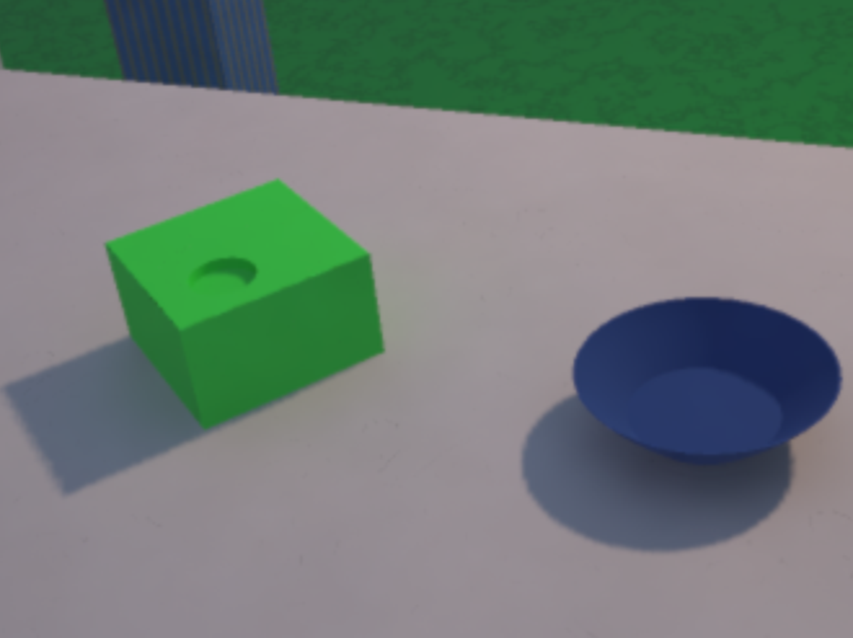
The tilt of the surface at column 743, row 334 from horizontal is 47 deg.
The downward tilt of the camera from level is 34 deg.
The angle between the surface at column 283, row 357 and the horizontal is 90 deg.
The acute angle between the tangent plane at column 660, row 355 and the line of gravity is 45 deg.
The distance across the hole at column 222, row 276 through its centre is 3 centimetres.
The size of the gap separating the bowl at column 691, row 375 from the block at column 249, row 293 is 9 centimetres.
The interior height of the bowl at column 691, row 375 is 2 centimetres.
